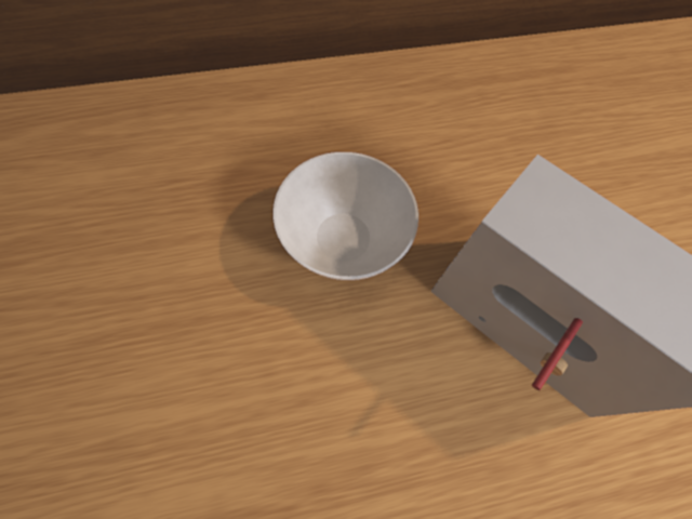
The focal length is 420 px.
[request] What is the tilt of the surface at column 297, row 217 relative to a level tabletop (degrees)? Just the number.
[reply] 51
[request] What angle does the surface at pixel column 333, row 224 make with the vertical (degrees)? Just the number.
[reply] 90
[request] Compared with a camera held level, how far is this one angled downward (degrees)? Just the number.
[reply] 66
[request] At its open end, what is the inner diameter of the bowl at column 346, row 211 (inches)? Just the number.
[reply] 3.9
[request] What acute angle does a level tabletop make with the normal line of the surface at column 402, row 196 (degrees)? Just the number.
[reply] 23
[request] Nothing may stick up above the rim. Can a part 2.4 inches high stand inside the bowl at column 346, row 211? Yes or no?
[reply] No.
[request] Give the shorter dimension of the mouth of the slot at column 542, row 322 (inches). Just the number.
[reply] 1.0
